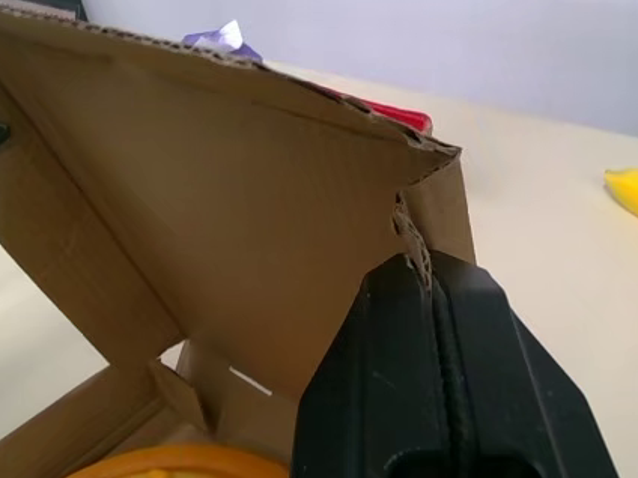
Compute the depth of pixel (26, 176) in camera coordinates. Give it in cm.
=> approximately 23.0 cm
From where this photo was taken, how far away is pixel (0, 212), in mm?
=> approximately 231 mm
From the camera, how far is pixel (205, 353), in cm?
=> approximately 29.4 cm
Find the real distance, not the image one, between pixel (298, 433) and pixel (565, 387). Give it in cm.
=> approximately 3.0 cm
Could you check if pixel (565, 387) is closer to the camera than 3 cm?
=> no
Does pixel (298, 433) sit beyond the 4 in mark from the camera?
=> no
